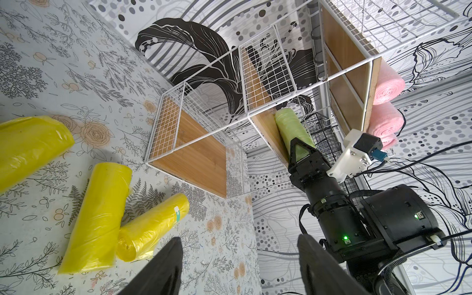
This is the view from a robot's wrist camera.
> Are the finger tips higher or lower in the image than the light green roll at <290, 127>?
lower
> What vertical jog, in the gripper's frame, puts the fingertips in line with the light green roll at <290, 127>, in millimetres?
down: 48 mm
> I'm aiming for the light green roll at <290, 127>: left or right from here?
right
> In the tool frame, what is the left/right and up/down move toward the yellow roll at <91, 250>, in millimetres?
left: 178 mm; down: 104 mm
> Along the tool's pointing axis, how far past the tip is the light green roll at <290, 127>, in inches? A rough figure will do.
12 in
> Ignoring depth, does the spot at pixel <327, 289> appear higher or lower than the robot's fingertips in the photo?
lower
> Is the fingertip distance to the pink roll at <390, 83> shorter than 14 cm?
no
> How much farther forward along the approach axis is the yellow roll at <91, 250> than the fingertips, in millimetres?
64 mm
